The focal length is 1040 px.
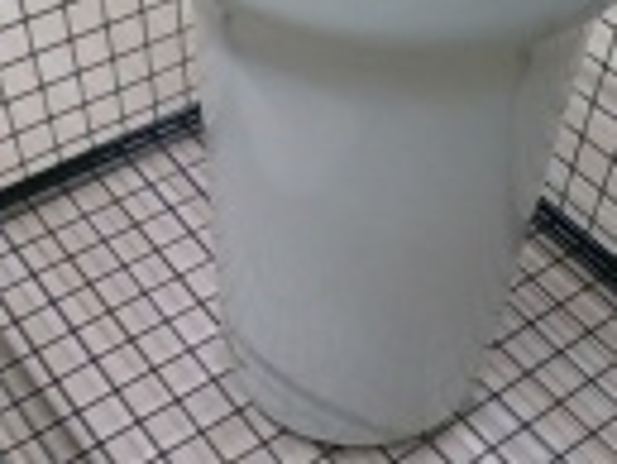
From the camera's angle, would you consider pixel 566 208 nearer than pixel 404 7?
No

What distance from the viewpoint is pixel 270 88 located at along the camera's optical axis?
0.194 meters

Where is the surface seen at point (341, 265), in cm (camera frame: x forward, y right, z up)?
(22.4, 0.7, -0.8)

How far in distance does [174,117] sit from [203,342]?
0.097m

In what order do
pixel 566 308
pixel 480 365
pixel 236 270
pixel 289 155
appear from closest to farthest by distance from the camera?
pixel 289 155 < pixel 236 270 < pixel 480 365 < pixel 566 308

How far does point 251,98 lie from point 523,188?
0.202 feet

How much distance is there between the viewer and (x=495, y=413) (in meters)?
0.298

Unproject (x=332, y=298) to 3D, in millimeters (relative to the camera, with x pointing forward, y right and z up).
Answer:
(233, 5, -15)

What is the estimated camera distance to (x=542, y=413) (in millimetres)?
298

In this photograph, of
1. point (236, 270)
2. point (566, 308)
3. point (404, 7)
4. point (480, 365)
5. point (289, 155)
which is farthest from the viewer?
point (566, 308)

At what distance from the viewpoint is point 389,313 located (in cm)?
23.5

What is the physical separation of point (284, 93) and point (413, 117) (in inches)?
0.94

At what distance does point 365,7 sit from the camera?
164 mm

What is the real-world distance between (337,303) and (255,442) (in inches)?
2.88

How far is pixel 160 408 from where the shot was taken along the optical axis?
0.960 feet

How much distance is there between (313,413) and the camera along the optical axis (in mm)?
272

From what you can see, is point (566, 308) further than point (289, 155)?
Yes

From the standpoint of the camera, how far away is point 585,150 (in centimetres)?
37.6

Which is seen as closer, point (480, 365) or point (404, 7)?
point (404, 7)

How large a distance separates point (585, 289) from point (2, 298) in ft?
0.599

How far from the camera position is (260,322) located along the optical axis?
9.95 inches

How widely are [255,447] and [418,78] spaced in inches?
5.53

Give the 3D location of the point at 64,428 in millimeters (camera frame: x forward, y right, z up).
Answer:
(290, -70, -56)
